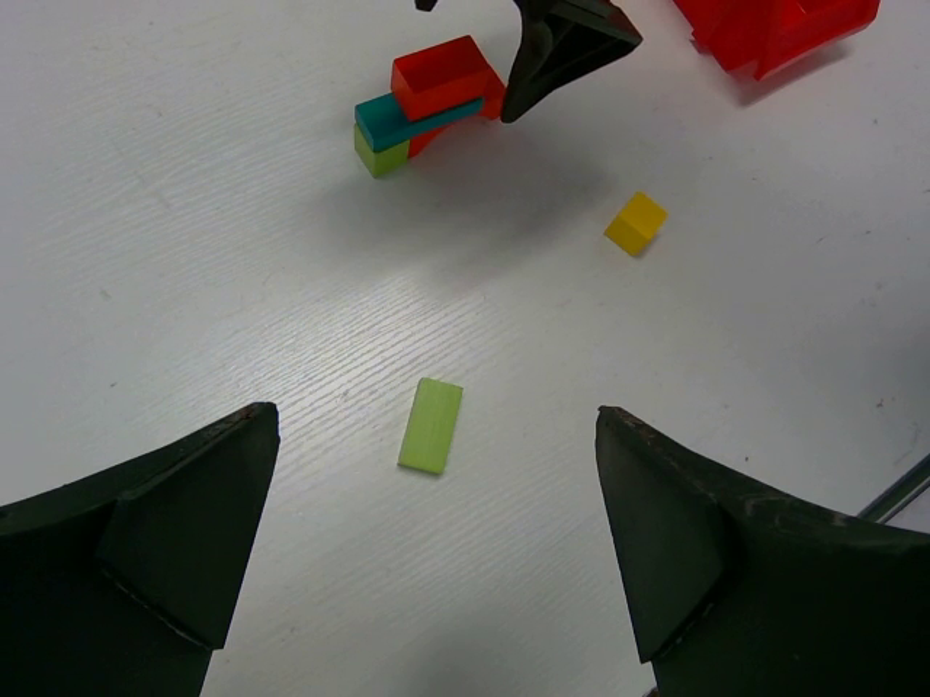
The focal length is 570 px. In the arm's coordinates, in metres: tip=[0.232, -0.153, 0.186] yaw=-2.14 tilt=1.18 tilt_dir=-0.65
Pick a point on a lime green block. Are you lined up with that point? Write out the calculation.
Lime green block: at (427, 439)
Going straight down, the gripper lands at: (387, 473)
Gap right in the picture ≈ 0.021 m
Gap up in the picture ≈ 0.018 m
Picture right, in the arm's axes = (cos(yaw), sin(yaw)) = (cos(-2.14), sin(-2.14)) = (-0.539, -0.842)
Picture up, in the arm's axes = (-sin(yaw), cos(yaw)) = (0.842, -0.539)
Move = gap right × picture right + gap up × picture up = 0.021 × (-0.539, -0.842) + 0.018 × (0.842, -0.539) = (0.004, -0.027) m
New position = tip + move = (0.232, -0.153) + (0.004, -0.027) = (0.236, -0.180) m
Length of the move = √(0.004² + (-0.027)²) = 0.027 m
Lined up (within 0.02 m)? 0.027 ≥ 0.02, so no
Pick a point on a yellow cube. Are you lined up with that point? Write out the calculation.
Yellow cube: at (641, 218)
Going straight down, the gripper lands at: (387, 473)
Gap right in the picture ≈ 0.150 m
Gap up in the picture ≈ 0.155 m
Picture right, in the arm's axes = (cos(yaw), sin(yaw)) = (cos(-2.14), sin(-2.14)) = (-0.539, -0.842)
Picture up, in the arm's axes = (-sin(yaw), cos(yaw)) = (0.842, -0.539)
Move = gap right × picture right + gap up × picture up = 0.150 × (-0.539, -0.842) + 0.155 × (0.842, -0.539) = (0.050, -0.210) m
New position = tip + move = (0.232, -0.153) + (0.050, -0.210) = (0.282, -0.363) m
Length of the move = √(0.050² + (-0.210)²) = 0.216 m
Lined up (within 0.02 m)? 0.216 ≥ 0.02, so no
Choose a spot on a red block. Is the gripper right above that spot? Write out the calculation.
Red block: at (438, 79)
Going straight down, the gripper lands at: (387, 473)
Gap right in the picture ≈ 0.016 m
Gap up in the picture ≈ 0.209 m
Picture right, in the arm's axes = (cos(yaw), sin(yaw)) = (cos(-2.14), sin(-2.14)) = (-0.539, -0.842)
Picture up, in the arm's axes = (-sin(yaw), cos(yaw)) = (0.842, -0.539)
Move = gap right × picture right + gap up × picture up = 0.016 × (-0.539, -0.842) + 0.209 × (0.842, -0.539) = (0.167, -0.126) m
New position = tip + move = (0.232, -0.153) + (0.167, -0.126) = (0.399, -0.279) m
Length of the move = √(0.167² + (-0.126)²) = 0.209 m
Lined up (within 0.02 m)? 0.209 ≥ 0.02, so no
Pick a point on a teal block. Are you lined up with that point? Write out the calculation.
Teal block: at (382, 122)
Going straight down, the gripper lands at: (387, 473)
Gap right in the picture ≈ -0.012 m
Gap up in the picture ≈ 0.195 m
Picture right, in the arm's axes = (cos(yaw), sin(yaw)) = (cos(-2.14), sin(-2.14)) = (-0.539, -0.842)
Picture up, in the arm's axes = (-sin(yaw), cos(yaw)) = (0.842, -0.539)
Move = gap right × picture right + gap up × picture up = -0.012 × (-0.539, -0.842) + 0.195 × (0.842, -0.539) = (0.171, -0.095) m
New position = tip + move = (0.232, -0.153) + (0.171, -0.095) = (0.403, -0.248) m
Length of the move = √(0.171² + (-0.095)²) = 0.196 m
Lined up (within 0.02 m)? 0.196 ≥ 0.02, so no
